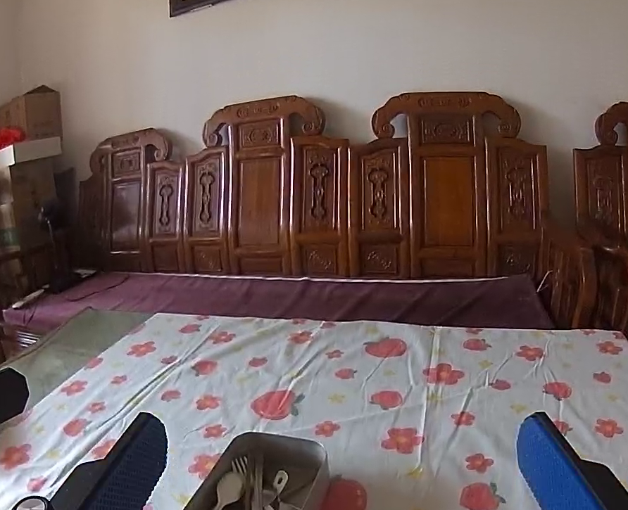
- Is point (452, 398) or point (567, 149) the nearer one?
- point (452, 398)
- I'm wondering how far point (419, 285) is from point (567, 149). Use meters. No need to be exact.
- 0.73 m
- Of the two, point (155, 55) and point (419, 285), which one is farther back?
- point (155, 55)
- Which is further off, point (134, 413) or point (236, 480)?
- point (134, 413)
- need distance point (160, 333) to point (452, 398)
Use meters. No need to be exact.
- 0.65 m
